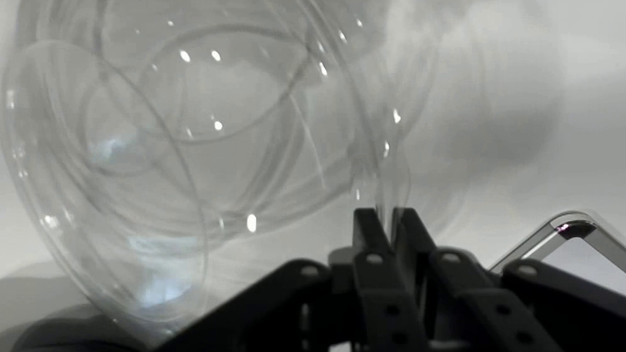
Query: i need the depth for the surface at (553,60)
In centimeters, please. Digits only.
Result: 29.2
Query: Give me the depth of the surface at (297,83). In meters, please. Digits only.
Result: 0.288
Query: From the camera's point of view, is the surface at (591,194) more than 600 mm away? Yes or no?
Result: No
